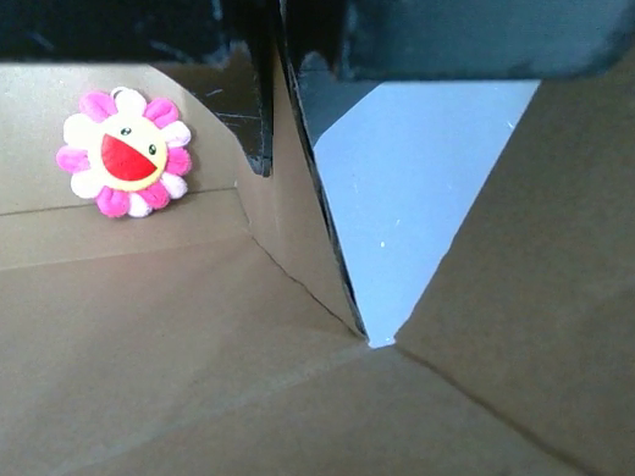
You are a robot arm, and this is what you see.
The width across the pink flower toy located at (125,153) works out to 6 cm.
